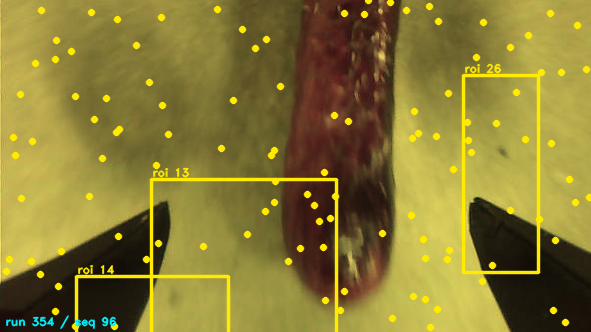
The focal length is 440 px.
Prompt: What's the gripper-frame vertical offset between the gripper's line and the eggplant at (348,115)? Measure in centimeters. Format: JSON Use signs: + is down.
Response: {"down_cm": -2.1}

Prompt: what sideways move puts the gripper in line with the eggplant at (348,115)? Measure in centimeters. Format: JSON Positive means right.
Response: {"right_cm": 1.0}

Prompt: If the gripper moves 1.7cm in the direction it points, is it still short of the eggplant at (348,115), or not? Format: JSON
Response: {"value": true}

